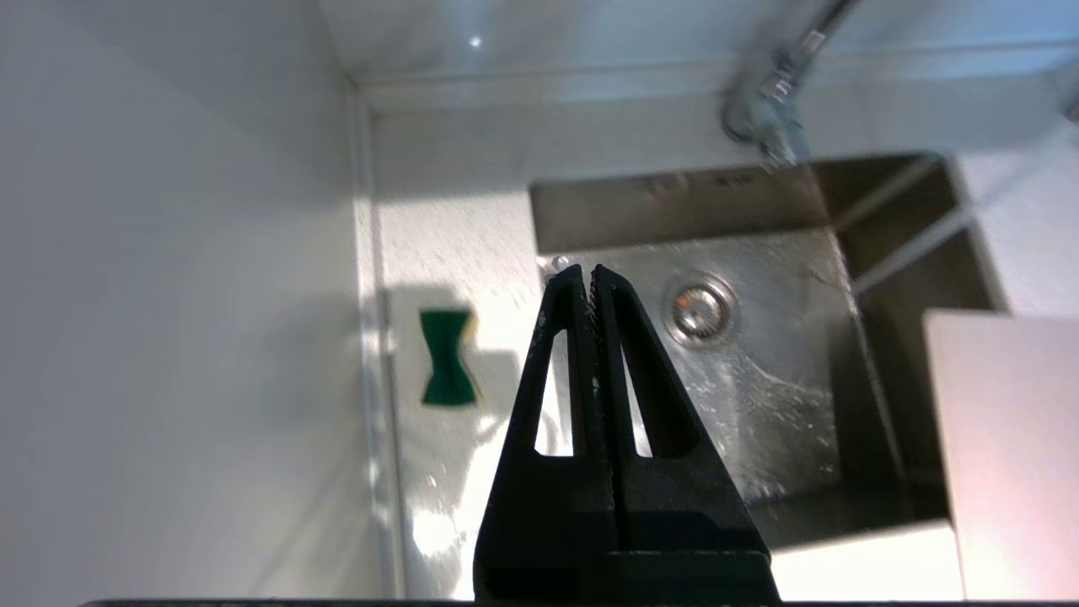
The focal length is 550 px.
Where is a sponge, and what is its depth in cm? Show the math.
Pixel: (446, 356)
Edges: (446, 309), (450, 406)
Apparent size = √((450 - 446)² + (406 - 309)²) = 97 px
True size ≈ 9.3 cm
Distance = focal length × true size / apparent size = 550 × 9.3 / 97 = 52.7 cm
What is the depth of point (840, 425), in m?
0.757
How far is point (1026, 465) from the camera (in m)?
0.580
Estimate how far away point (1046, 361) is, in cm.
62.1
